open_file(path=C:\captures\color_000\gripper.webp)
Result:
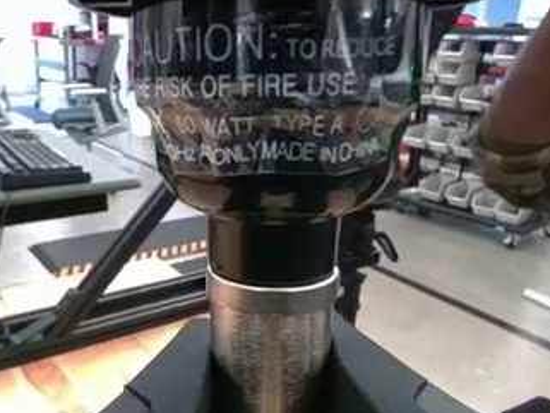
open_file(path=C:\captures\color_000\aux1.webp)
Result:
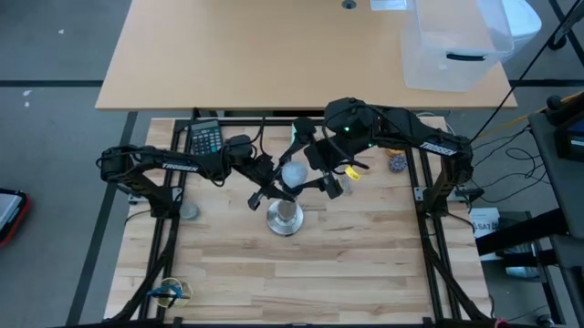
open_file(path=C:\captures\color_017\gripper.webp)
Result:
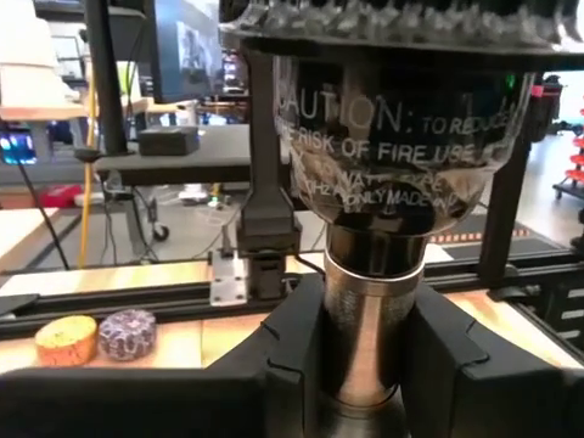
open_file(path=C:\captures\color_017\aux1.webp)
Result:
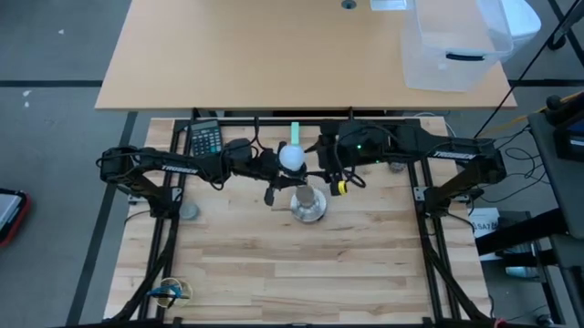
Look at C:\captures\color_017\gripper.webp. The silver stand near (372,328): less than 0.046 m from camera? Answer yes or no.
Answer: No
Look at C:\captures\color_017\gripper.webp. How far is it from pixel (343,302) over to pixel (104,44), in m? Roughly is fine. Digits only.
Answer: 0.78
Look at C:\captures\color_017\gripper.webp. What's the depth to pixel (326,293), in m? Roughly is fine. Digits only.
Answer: 0.08
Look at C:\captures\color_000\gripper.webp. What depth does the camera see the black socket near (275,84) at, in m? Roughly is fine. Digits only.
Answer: 0.07
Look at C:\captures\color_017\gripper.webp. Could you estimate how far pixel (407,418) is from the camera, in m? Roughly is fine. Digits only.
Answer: 0.08
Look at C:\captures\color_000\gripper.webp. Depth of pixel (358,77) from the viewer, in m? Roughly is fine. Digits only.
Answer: 0.07
